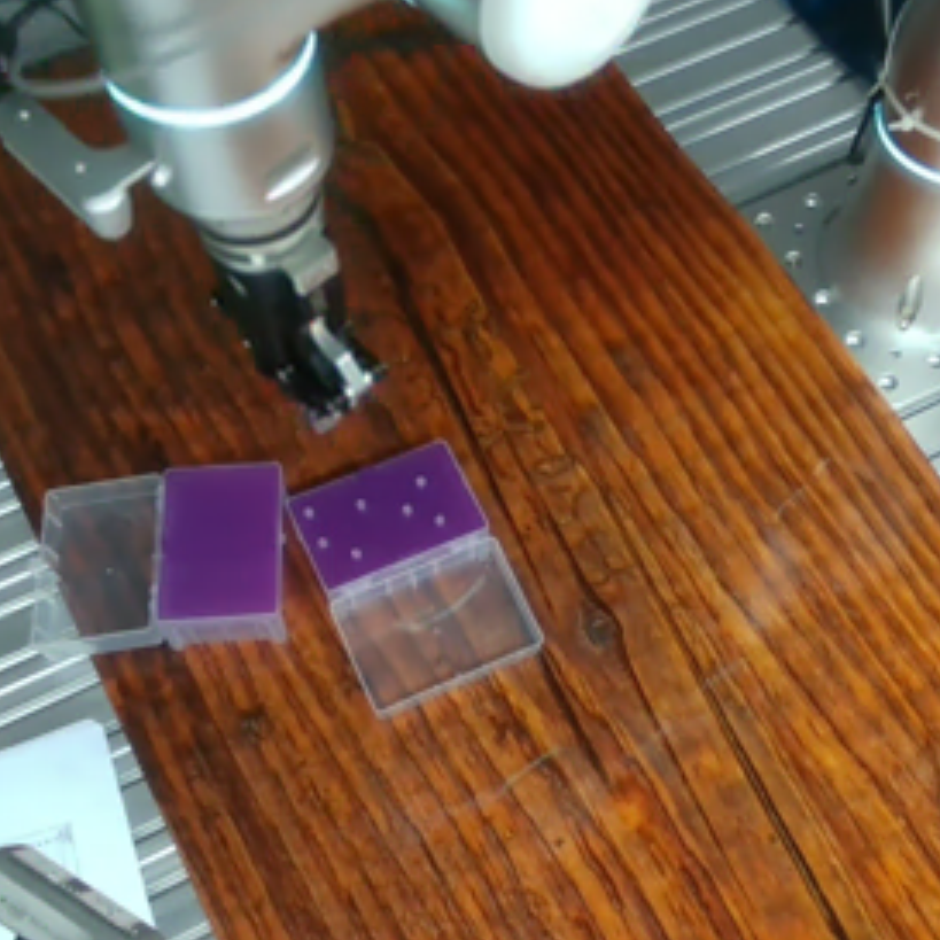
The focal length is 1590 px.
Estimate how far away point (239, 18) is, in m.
0.68
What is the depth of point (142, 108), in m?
0.72
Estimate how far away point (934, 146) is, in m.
1.09
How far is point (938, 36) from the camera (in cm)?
102.6
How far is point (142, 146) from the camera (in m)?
0.75
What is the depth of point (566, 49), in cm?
67.4
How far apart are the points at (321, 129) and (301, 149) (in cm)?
2.0
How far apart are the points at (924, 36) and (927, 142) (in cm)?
8.0
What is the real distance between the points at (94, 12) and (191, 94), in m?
0.05
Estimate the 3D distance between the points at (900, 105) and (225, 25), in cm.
56.2
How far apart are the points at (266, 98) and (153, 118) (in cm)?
5.2
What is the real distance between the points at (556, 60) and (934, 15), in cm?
43.9
